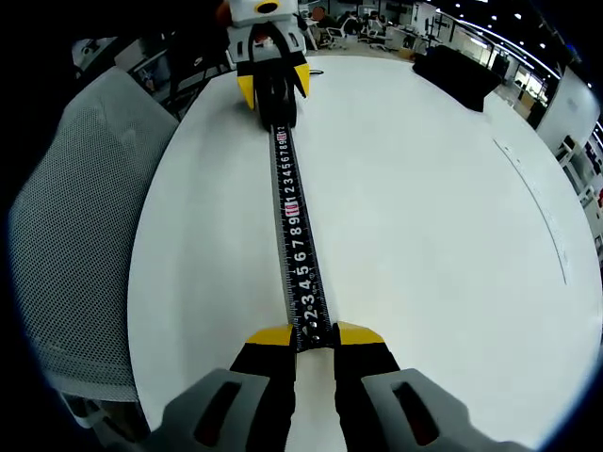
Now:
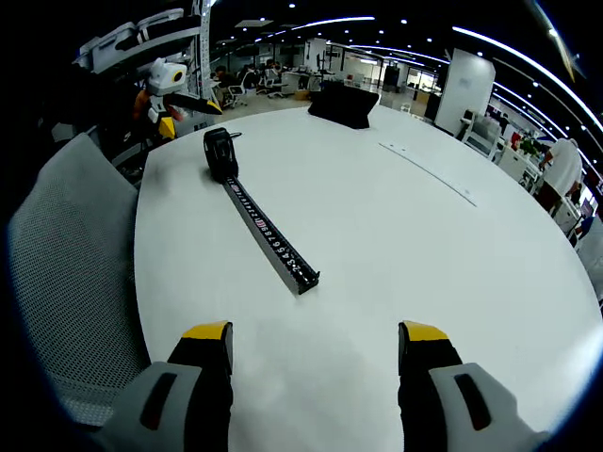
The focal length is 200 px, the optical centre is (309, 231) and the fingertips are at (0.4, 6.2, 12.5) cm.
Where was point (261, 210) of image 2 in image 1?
[301, 185]
